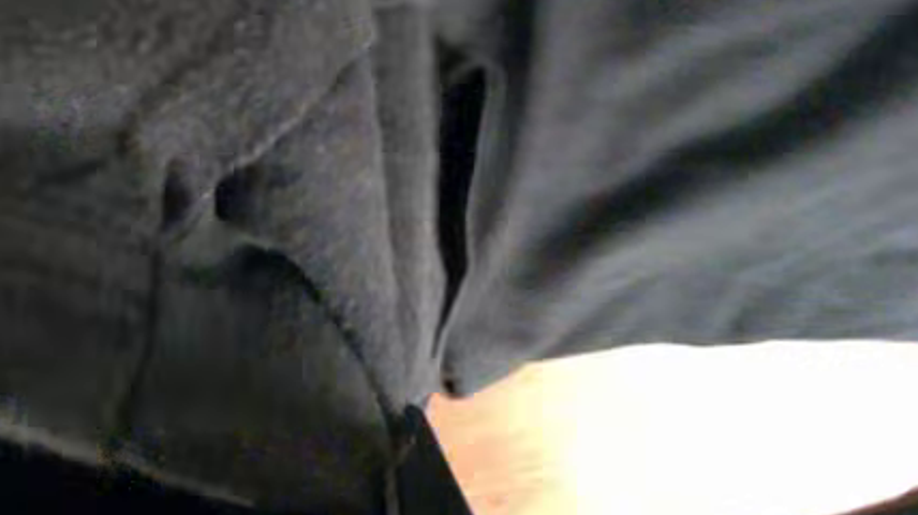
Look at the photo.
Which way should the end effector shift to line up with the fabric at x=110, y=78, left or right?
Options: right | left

left

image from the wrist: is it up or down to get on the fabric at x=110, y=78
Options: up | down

up

